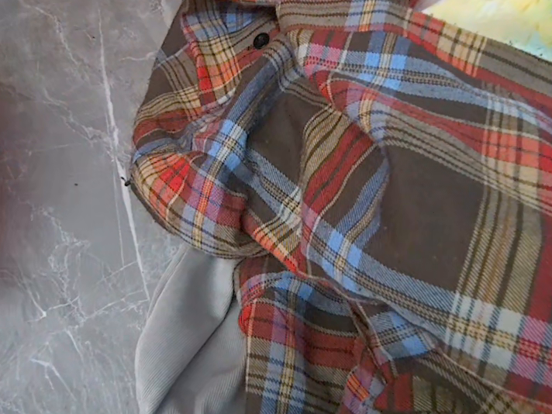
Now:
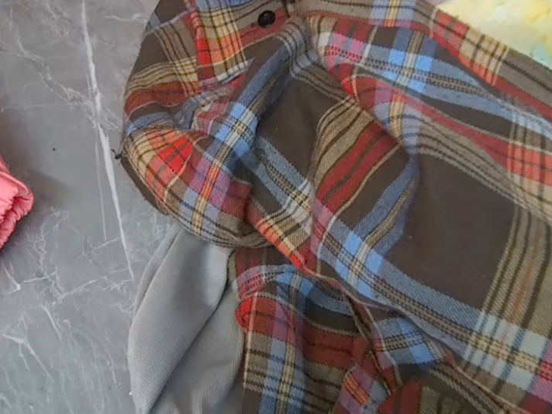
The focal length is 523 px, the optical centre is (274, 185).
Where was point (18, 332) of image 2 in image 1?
[44, 356]
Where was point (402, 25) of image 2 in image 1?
[376, 29]
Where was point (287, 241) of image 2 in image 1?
[281, 247]
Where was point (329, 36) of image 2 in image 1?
[307, 47]
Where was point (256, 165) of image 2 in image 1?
[250, 177]
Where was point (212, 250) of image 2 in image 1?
[219, 265]
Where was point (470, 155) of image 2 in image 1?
[438, 142]
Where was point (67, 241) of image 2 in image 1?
[88, 268]
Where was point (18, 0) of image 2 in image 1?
[44, 52]
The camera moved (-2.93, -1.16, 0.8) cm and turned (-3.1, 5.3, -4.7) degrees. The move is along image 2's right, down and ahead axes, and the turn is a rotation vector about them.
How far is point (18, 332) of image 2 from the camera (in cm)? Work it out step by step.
In image 1: (44, 356)
Lens distortion: small, but non-square pixels can throw off triangulation
Estimated depth ≈ 30.7 cm
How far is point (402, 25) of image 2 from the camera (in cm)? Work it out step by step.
In image 1: (376, 29)
Lens distortion: small, but non-square pixels can throw off triangulation
Estimated depth ≈ 25.6 cm
